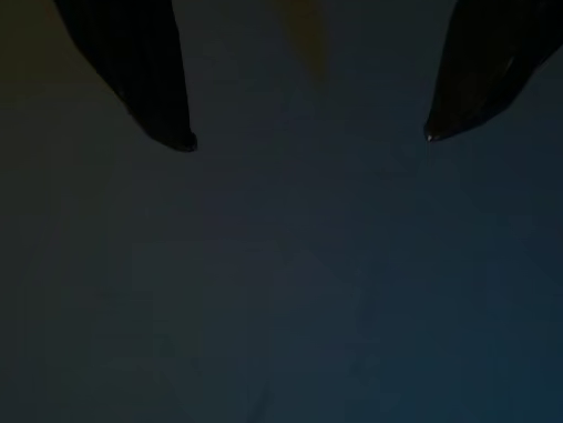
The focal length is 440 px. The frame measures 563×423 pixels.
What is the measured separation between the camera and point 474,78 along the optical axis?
8.8 cm

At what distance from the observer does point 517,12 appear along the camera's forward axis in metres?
0.07

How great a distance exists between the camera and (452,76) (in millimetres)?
98

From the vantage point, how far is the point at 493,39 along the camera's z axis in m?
0.08

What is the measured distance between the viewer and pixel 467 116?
92mm

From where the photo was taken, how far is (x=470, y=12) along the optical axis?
9.0 cm

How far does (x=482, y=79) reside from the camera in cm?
8.5

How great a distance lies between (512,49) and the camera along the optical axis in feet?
0.25
